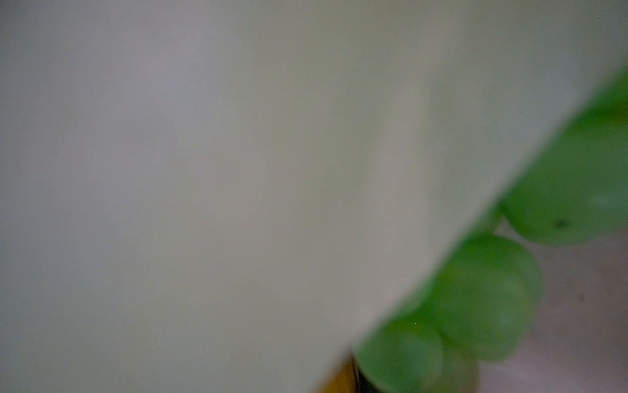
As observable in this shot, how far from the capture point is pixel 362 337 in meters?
0.07

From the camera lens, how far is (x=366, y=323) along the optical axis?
70 mm

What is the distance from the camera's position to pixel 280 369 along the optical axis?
6.8cm

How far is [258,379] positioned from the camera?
67 mm

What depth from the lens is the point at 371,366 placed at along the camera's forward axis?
2.68 inches

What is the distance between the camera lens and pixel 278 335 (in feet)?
0.23
